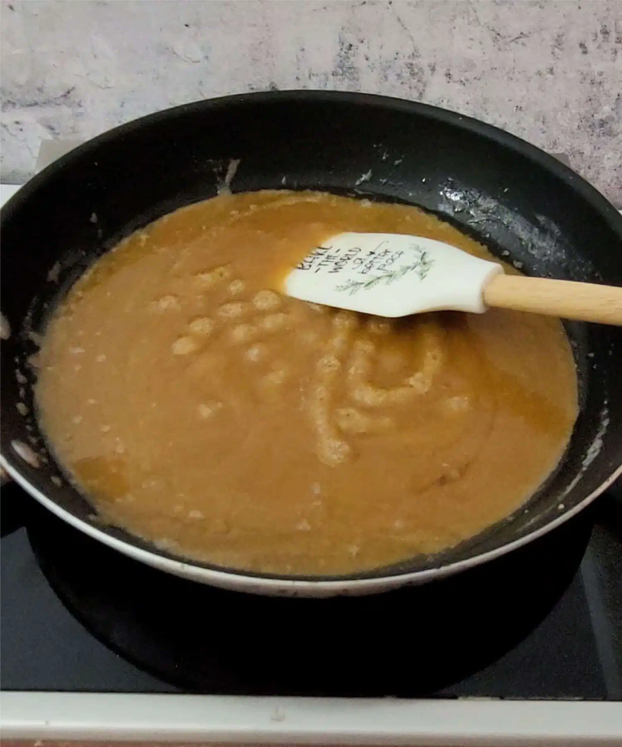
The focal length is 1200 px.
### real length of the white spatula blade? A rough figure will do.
9 cm

